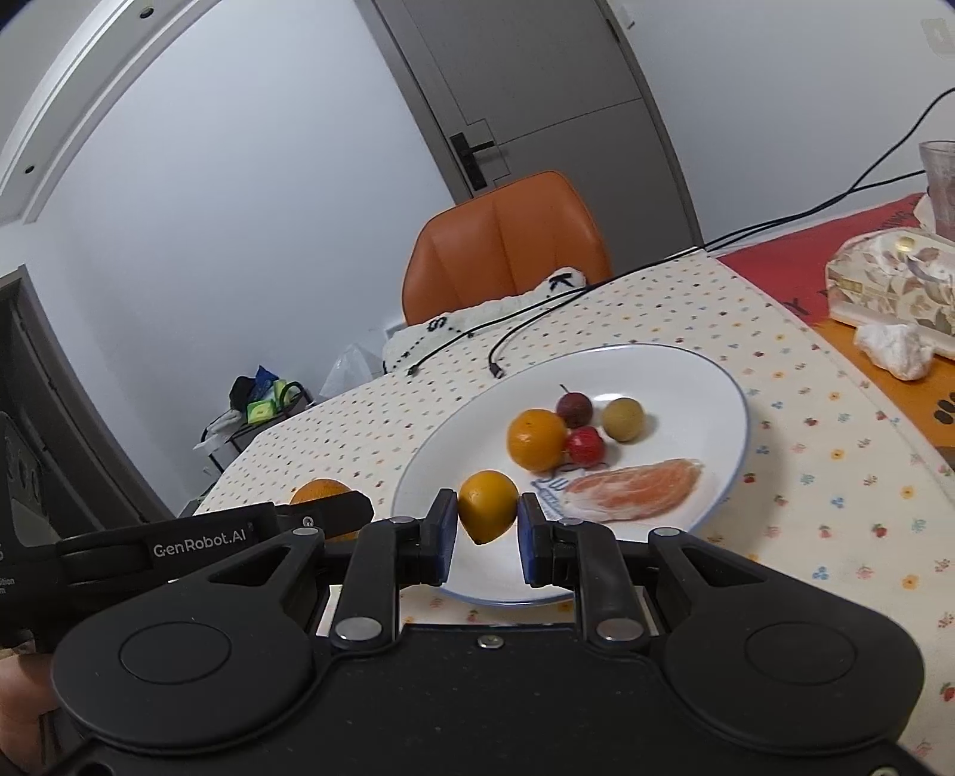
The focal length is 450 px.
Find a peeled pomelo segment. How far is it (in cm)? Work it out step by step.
Pixel: (634, 491)
Edges: (629, 467), (638, 519)
Size in pixels = sqrt((638 - 629)**2 + (519 - 467)**2) = 53 px
True size ~ 2.5 cm
Depth = focal length * true size / size in pixels = 450 * 2.5 / 53 = 21.2 cm
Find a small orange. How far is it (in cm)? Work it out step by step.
Pixel: (538, 432)
Edges: (536, 409), (536, 471)
Size in pixels = 471 - 409 = 62 px
True size ~ 3.8 cm
Depth = focal length * true size / size in pixels = 450 * 3.8 / 62 = 27.6 cm
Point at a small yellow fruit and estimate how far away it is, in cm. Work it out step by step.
Pixel: (621, 418)
Edges: (623, 397), (623, 442)
Size in pixels = 442 - 397 = 45 px
True size ~ 2.6 cm
Depth = focal length * true size / size in pixels = 450 * 2.6 / 45 = 26.0 cm
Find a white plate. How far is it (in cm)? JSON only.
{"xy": [694, 405], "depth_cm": 23.5}
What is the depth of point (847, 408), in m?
0.193
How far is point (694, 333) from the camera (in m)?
0.346
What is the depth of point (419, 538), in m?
0.099
